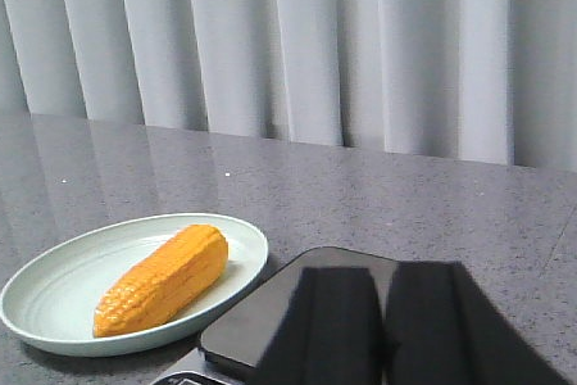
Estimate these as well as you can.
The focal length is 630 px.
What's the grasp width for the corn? About 1.8 inches, judging by the image.
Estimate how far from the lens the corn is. About 18.0 inches from the camera.
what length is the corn I'd guess 4.9 inches.
